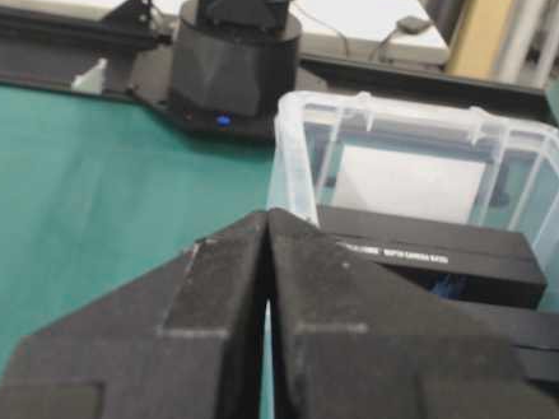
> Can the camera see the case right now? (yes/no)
yes
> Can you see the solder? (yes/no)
no
